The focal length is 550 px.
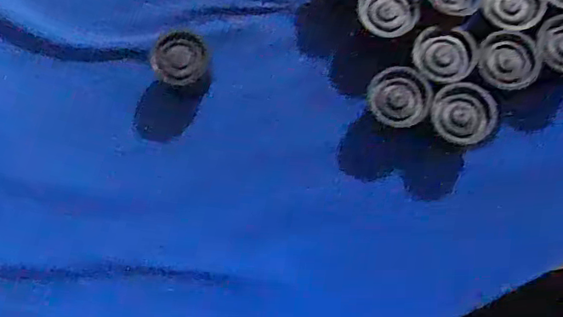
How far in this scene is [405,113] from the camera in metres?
0.311

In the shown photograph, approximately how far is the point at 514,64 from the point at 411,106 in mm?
62

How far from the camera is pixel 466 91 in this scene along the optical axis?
0.308m

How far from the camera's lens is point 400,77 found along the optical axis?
31.6 cm

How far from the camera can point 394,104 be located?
314 mm

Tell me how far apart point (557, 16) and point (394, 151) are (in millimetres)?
118

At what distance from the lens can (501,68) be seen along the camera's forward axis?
0.311 meters

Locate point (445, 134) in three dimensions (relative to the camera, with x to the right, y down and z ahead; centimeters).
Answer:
(9.1, -1.4, 30.9)

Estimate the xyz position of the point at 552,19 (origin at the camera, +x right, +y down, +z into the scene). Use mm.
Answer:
(153, -79, 314)

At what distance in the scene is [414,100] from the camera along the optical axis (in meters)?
0.311

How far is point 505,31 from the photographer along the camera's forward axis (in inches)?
12.45

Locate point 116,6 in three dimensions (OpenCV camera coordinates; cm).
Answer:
(-11.1, -10.2, 37.1)

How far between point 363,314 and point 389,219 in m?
0.056

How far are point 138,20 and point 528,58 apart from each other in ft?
0.800

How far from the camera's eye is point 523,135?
0.334 m

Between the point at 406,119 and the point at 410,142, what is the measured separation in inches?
0.61

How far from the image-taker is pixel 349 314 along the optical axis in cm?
32.0

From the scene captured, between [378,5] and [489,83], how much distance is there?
78 mm
